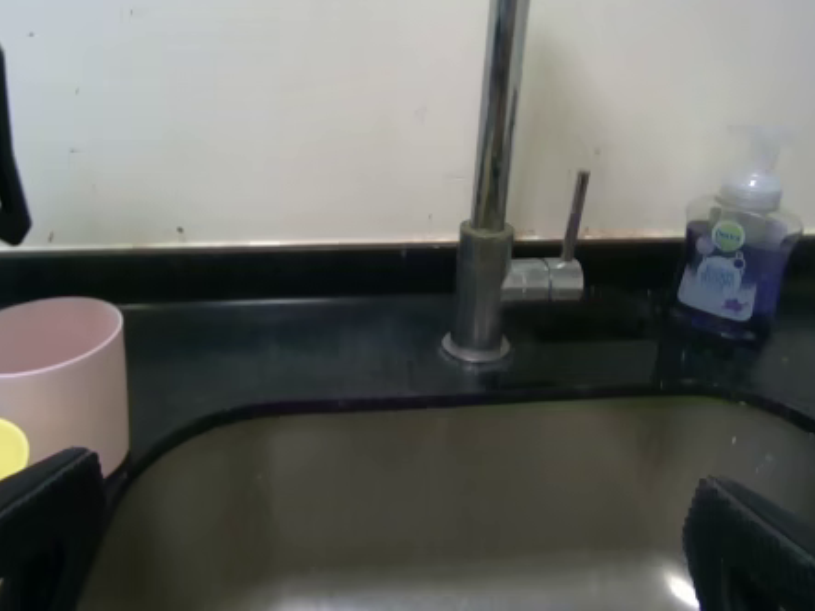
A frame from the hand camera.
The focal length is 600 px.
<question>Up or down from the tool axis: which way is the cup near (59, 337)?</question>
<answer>down</answer>
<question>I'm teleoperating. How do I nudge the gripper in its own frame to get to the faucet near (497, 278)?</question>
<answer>6.4 centimeters right, 11.6 centimeters down and 29.0 centimeters forward</answer>
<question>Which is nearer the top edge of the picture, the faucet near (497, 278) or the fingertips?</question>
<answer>the faucet near (497, 278)</answer>
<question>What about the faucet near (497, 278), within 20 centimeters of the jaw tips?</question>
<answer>nope</answer>
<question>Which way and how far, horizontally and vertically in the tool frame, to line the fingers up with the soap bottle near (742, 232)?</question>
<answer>25.4 centimeters right and 10.5 centimeters down</answer>
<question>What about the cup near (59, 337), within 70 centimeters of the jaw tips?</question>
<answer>yep</answer>
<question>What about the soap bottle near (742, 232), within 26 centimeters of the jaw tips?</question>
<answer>nope</answer>
